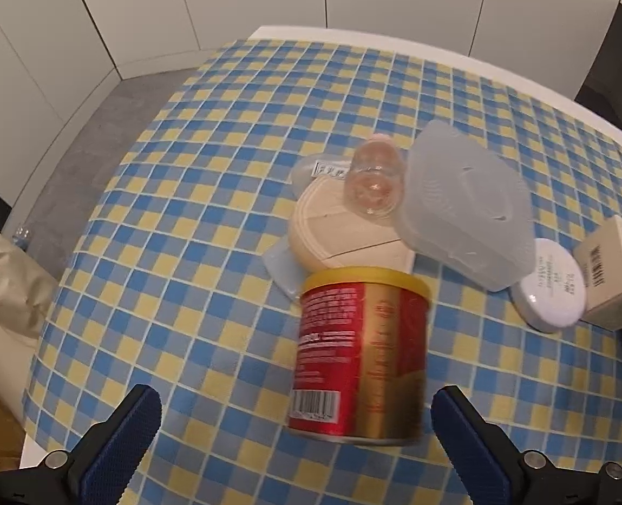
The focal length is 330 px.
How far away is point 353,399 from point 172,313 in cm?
11.6

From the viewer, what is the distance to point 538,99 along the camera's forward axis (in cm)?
26.8

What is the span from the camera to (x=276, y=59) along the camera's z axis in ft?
0.952

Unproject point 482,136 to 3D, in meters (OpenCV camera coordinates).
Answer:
(0.138, -0.098, 0.233)

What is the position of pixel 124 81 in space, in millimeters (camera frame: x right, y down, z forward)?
(-790, -779, 1149)

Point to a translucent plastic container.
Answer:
(460,211)

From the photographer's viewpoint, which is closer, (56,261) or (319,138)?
(319,138)

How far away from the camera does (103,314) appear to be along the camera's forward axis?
17.2 centimetres

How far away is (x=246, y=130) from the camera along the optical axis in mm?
238

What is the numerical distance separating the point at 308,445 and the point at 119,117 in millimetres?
1271

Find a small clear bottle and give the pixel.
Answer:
[371, 184]

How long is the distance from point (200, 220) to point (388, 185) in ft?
0.377

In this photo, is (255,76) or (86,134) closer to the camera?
(255,76)

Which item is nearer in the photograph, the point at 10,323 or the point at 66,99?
the point at 10,323

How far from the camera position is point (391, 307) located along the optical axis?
114mm

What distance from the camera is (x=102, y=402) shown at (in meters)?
0.147

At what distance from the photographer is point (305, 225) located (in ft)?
0.459

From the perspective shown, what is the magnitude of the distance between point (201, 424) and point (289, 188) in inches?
5.79

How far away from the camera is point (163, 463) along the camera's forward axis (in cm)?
13.2

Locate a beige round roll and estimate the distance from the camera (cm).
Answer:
[347, 238], 14.3 cm
